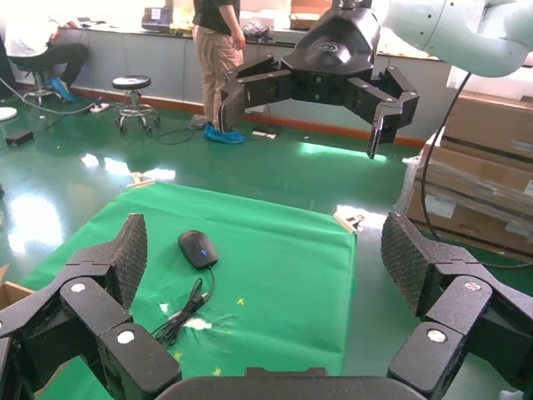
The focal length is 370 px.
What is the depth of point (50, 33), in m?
3.621
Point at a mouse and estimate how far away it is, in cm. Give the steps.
Location: (197, 248)
Opposite edges: (185, 257), (209, 241)
Size in pixels = sqrt((209 - 185)^2 + (257 - 241)^2) = 29 px
Actual size ≈ 5.7 cm
Distance = focal length * actual size / size in pixels = 370 * 5.7 / 29 = 72.7 cm
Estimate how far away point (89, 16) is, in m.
3.808
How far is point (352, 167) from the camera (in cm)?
272.0
